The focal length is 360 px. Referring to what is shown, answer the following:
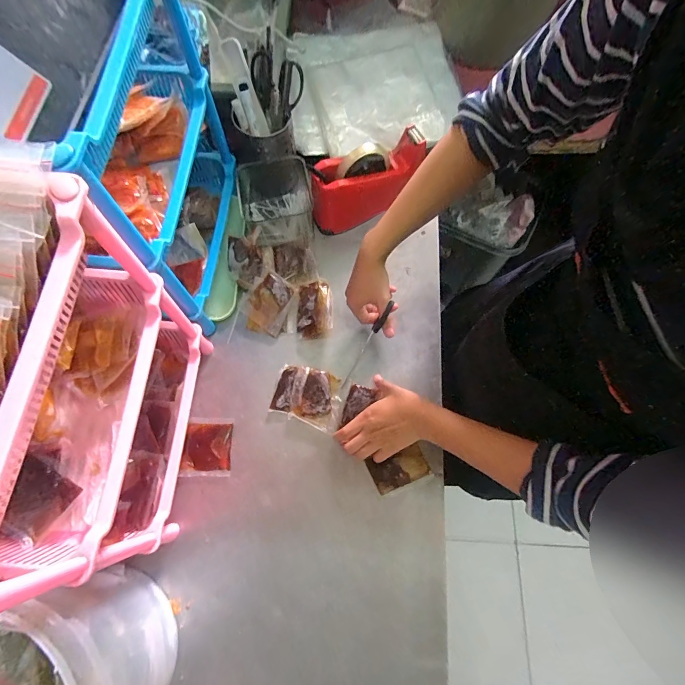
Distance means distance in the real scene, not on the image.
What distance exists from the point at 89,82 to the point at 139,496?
1.509 ft

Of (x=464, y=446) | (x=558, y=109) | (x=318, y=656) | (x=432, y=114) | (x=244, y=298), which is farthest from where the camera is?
(x=432, y=114)

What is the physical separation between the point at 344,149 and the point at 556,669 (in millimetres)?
1536

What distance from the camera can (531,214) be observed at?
0.886 m

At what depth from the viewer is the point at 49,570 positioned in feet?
0.822

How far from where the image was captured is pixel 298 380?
0.543 metres

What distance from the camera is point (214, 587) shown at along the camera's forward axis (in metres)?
0.458

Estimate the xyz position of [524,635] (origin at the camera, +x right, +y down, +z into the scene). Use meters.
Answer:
(0.571, 0.930, 1.097)

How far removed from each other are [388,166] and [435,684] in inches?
28.94

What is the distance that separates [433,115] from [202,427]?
0.654 metres

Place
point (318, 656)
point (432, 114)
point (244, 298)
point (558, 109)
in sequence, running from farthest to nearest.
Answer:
point (432, 114) > point (244, 298) > point (318, 656) > point (558, 109)

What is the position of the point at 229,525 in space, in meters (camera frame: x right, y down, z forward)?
(-0.163, 0.264, 0.488)

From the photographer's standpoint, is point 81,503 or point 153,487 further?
point 153,487

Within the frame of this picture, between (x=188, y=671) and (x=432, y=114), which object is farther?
(x=432, y=114)

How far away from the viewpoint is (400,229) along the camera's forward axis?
468 mm

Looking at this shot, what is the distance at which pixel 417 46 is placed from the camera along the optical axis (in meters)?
0.713

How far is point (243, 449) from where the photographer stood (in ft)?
1.711

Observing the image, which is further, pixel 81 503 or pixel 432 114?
pixel 432 114

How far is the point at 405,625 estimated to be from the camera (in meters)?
0.444

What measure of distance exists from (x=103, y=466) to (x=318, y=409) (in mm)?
278

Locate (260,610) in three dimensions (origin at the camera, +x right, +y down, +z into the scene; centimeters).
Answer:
(-11.4, 36.9, 46.1)

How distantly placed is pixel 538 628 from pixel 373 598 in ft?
3.440

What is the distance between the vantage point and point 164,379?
507 millimetres
